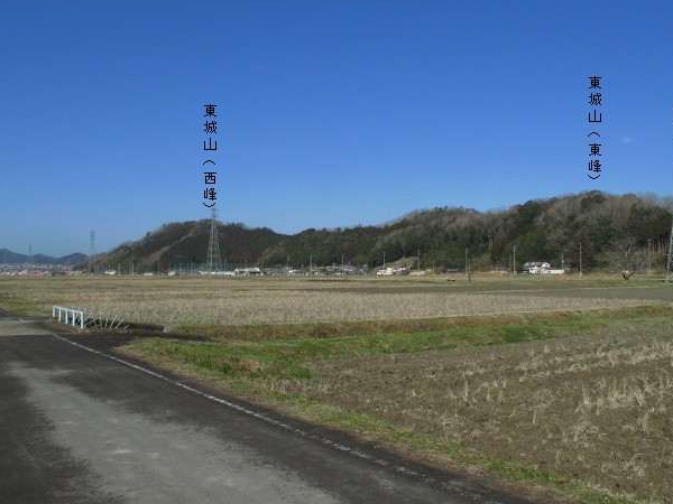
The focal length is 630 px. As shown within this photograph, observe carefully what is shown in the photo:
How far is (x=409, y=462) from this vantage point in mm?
7017

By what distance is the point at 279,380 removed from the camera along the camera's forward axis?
13.5 meters

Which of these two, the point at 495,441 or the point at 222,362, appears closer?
the point at 495,441

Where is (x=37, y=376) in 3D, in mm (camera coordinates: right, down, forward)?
(-6001, 2514, 12483)

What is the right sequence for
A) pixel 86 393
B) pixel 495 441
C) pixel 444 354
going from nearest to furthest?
pixel 495 441, pixel 86 393, pixel 444 354

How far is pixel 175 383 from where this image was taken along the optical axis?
11797mm

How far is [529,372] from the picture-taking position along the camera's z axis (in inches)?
578

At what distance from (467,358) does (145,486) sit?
12.8 metres

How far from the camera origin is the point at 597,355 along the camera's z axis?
57.2 ft

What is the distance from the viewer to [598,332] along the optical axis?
26.0 meters

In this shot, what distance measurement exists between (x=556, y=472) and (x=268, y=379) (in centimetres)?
767

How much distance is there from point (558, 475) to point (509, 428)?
234cm

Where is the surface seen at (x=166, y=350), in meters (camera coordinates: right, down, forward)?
(-4.52, 2.61, 16.60)

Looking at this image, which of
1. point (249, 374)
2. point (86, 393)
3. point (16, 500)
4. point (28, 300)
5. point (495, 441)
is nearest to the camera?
point (16, 500)

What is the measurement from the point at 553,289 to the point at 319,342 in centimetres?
4351

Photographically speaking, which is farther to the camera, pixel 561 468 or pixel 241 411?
pixel 241 411

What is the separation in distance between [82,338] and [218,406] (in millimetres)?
11705

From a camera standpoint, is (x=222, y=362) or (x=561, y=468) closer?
(x=561, y=468)

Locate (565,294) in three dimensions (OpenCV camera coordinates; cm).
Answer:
(1794, 330, 4971)

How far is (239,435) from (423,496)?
2.96m

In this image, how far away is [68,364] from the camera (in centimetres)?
1421

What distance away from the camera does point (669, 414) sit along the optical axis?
396 inches

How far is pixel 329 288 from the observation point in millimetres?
66005
